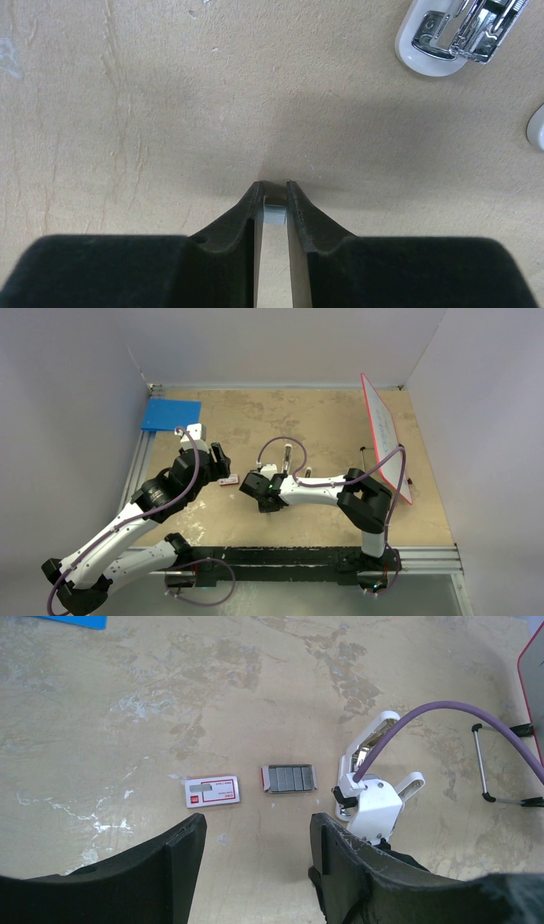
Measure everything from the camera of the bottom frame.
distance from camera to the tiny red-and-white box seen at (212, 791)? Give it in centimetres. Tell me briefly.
That's 36.3 cm.
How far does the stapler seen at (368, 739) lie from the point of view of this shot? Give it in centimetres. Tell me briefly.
Roughly 38.8 cm from the viewpoint.
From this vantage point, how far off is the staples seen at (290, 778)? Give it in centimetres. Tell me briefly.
Estimated at 40.6 cm.
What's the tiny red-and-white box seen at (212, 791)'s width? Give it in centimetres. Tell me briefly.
Somewhere near 3.6 cm.
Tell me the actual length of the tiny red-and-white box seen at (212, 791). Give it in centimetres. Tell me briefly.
Somewhere around 6.7 cm.
